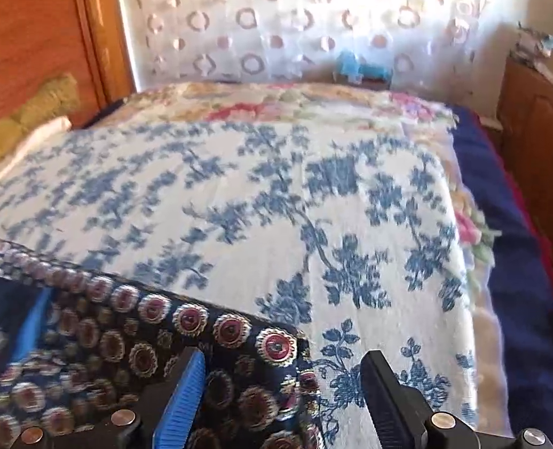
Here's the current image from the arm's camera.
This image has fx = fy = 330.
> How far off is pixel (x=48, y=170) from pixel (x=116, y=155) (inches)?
roughly 4.0 in
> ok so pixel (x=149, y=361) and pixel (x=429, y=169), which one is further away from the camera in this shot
pixel (x=429, y=169)
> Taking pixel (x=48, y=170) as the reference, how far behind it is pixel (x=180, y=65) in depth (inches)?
roughly 63.8 in
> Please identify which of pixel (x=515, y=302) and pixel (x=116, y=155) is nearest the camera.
pixel (x=116, y=155)
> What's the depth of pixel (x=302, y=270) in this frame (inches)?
roughly 7.3 in
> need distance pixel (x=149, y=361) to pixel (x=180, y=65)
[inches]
roughly 88.0 in
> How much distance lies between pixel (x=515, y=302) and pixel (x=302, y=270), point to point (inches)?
roughly 18.7 in
